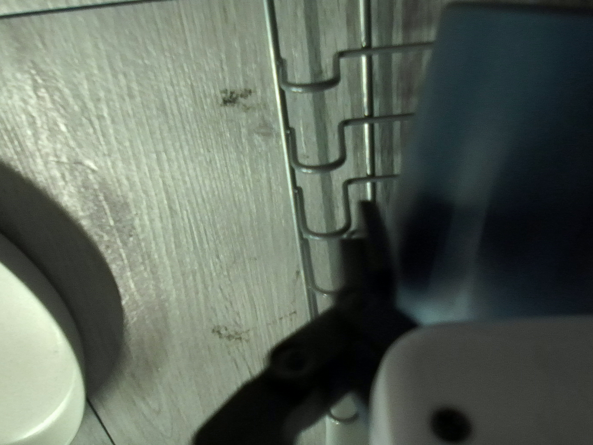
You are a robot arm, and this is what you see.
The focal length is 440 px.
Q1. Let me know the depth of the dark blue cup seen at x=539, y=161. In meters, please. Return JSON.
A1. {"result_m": 0.11}

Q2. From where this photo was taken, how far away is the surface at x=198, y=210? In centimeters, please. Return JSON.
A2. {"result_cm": 22}

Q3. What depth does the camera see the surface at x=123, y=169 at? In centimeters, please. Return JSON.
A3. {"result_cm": 21}

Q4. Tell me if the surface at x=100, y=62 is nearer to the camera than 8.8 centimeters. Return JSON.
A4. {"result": false}

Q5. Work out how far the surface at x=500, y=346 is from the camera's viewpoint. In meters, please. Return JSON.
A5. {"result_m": 0.08}

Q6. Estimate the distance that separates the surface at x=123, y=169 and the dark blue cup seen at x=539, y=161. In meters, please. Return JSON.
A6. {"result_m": 0.17}

